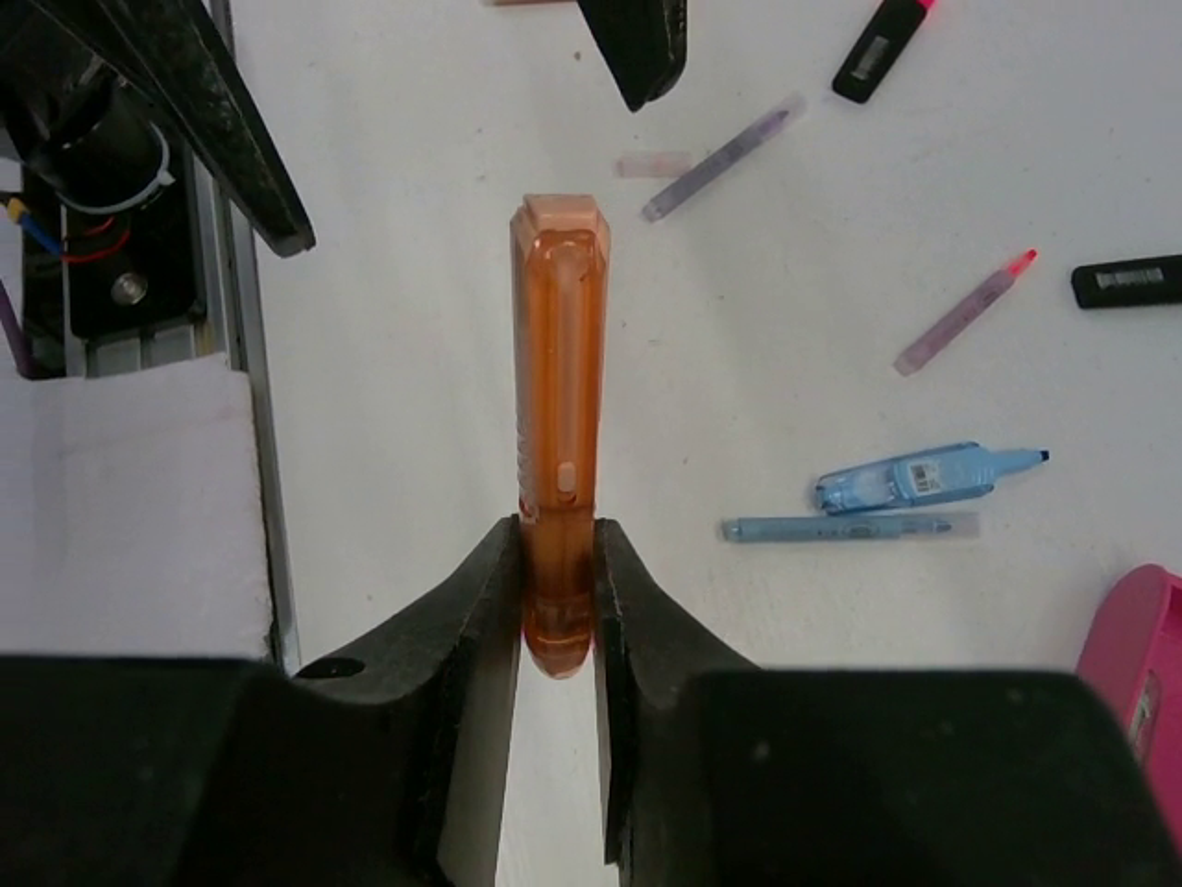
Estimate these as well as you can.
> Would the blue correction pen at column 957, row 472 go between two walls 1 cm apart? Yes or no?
No
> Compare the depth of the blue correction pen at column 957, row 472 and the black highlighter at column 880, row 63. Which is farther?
The black highlighter
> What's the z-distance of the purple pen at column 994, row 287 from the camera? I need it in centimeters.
~37.8 cm
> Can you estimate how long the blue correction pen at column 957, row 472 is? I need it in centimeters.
~11.8 cm
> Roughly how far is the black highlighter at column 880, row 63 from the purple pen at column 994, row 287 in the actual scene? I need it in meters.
~0.154 m
